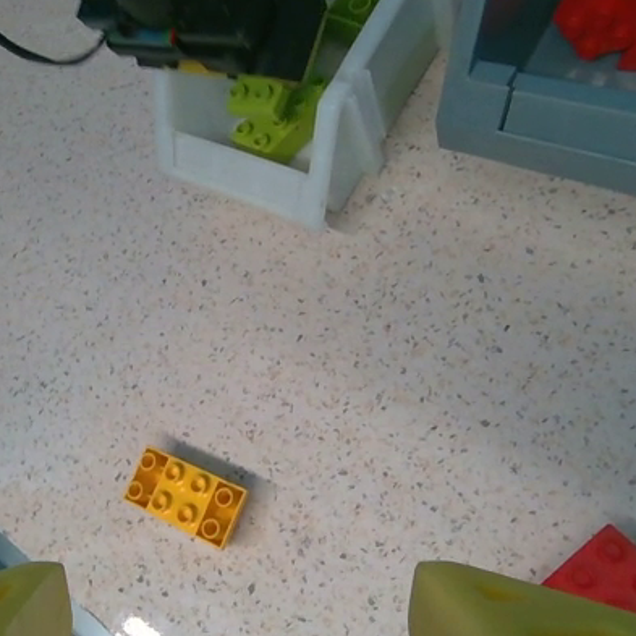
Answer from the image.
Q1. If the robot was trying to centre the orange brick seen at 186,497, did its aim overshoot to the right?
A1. yes

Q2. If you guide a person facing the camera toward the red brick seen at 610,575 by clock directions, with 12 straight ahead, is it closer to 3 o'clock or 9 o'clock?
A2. 9 o'clock

